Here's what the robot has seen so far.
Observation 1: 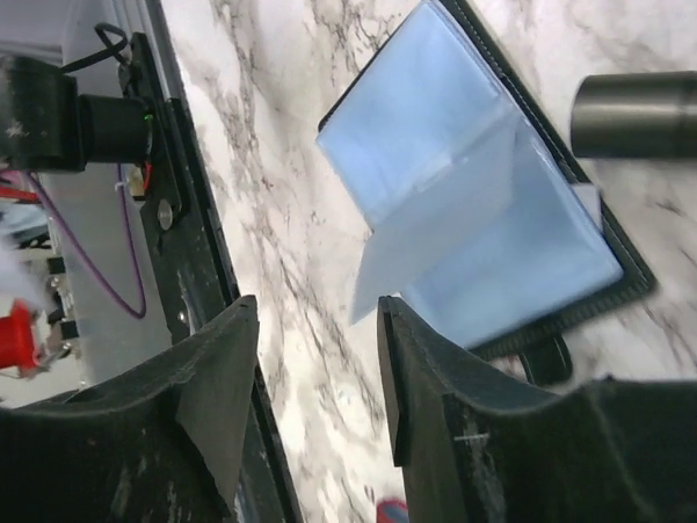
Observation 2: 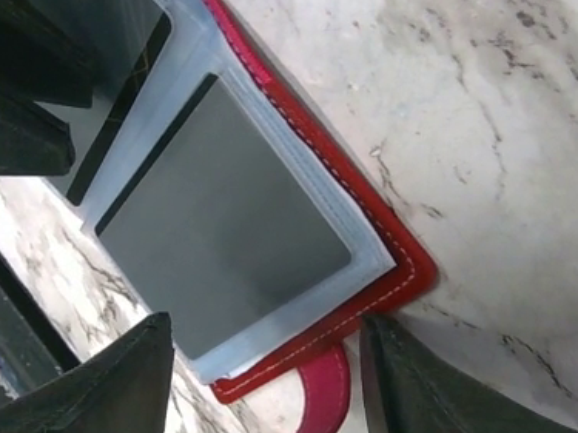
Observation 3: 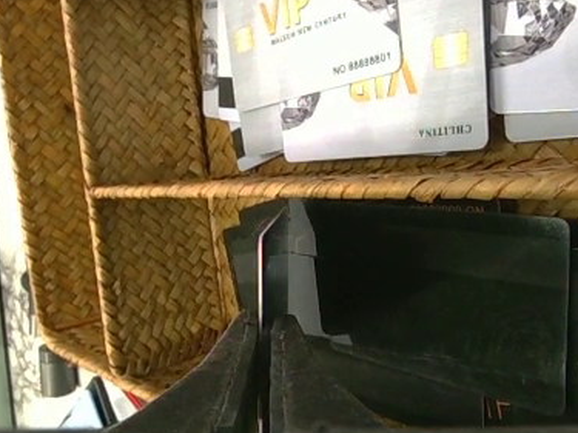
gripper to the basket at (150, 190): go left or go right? left
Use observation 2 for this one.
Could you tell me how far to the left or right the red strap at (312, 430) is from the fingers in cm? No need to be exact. right 1
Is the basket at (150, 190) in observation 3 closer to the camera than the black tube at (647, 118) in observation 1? No
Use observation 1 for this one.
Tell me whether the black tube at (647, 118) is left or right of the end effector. right
